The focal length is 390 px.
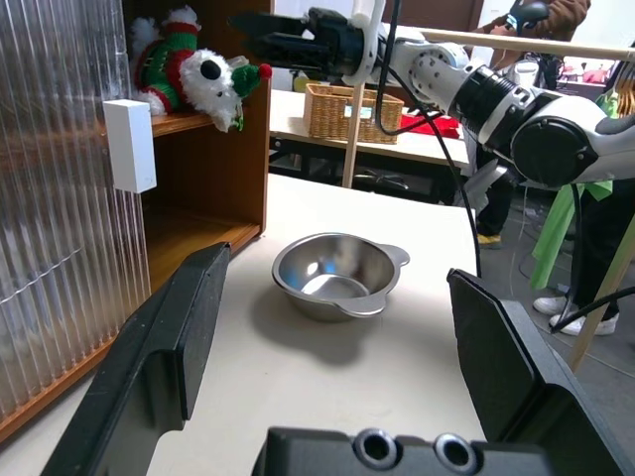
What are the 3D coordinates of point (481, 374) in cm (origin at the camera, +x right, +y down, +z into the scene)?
(3.7, 3.1, 8.8)

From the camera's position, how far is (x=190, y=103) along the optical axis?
0.346 metres

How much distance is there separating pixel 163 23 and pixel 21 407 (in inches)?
12.66

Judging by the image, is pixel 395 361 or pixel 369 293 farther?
pixel 369 293

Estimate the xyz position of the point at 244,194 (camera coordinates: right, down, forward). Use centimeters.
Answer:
(-8.9, -5.5, 48.5)

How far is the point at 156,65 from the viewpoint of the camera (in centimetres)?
33.6

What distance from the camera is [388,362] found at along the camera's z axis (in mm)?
335

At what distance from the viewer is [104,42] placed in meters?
0.222

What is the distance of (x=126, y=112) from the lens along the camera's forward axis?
0.749ft

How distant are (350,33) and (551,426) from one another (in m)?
0.358

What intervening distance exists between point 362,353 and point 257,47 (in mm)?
293

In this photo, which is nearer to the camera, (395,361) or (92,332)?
(92,332)

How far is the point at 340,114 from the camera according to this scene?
1179 mm

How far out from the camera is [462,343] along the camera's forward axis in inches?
3.93

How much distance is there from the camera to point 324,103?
1169 millimetres

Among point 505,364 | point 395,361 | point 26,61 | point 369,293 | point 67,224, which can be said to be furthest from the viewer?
point 369,293

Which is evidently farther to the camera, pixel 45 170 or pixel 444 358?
pixel 444 358

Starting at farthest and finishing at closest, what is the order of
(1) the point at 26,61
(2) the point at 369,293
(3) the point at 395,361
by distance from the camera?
1. (2) the point at 369,293
2. (3) the point at 395,361
3. (1) the point at 26,61

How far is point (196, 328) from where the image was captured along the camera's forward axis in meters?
0.077

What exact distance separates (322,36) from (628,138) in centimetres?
26.0

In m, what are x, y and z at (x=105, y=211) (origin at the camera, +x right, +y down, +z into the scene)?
(-0.137, -0.018, 0.253)

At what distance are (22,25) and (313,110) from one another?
3.454 ft

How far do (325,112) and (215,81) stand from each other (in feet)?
2.932
